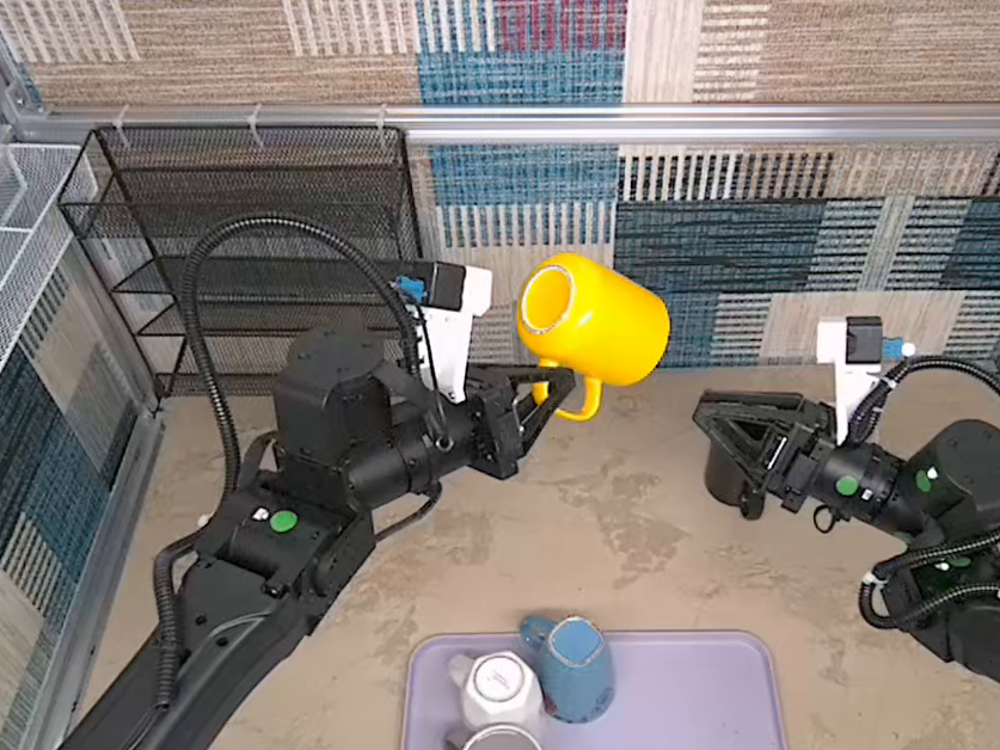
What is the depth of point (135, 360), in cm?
122.0
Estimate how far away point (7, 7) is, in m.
0.87
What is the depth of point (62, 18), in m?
0.88
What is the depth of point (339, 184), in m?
1.05
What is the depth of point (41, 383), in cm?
102.5
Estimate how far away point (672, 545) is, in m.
1.06
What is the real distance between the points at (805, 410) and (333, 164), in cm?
61.9
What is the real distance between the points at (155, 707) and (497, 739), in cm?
39.4
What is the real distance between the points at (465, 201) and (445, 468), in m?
0.55
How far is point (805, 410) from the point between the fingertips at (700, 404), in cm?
8.1
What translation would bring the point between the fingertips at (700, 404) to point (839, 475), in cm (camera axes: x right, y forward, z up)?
9.7, -3.9, -5.6
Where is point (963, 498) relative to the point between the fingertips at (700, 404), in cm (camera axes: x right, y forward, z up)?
15.7, -11.3, -7.0
